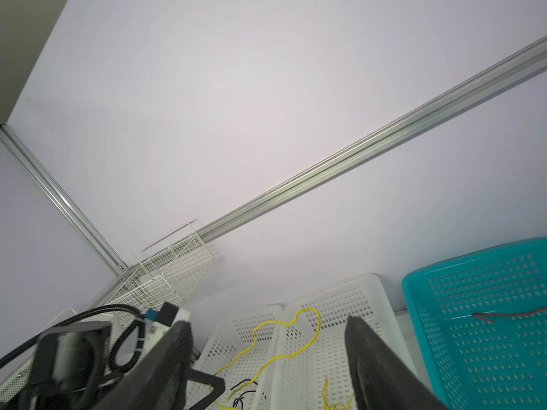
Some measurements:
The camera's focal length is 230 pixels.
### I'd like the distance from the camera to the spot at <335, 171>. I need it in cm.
46.0 cm

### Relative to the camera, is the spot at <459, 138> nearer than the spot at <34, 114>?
Yes

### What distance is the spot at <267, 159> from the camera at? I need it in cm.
50.3 cm

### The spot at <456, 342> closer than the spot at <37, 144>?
Yes

